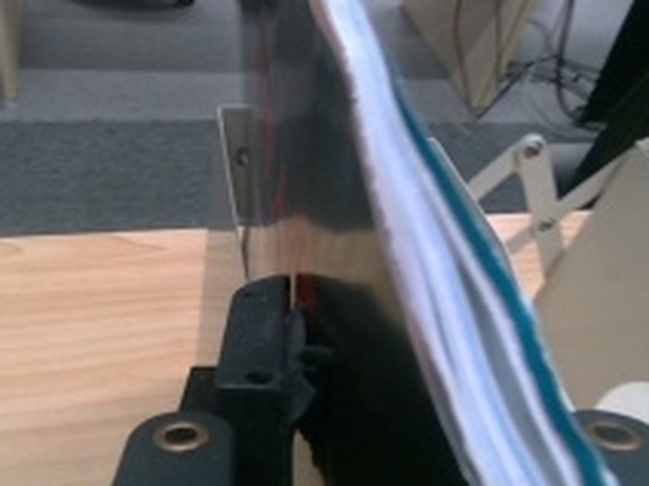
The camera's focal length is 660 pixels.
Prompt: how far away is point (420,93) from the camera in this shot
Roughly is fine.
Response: 1.9 m

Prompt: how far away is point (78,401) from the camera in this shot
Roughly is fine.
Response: 0.3 m

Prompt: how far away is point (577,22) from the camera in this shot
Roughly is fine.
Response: 2.0 m

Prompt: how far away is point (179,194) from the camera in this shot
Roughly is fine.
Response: 1.4 m

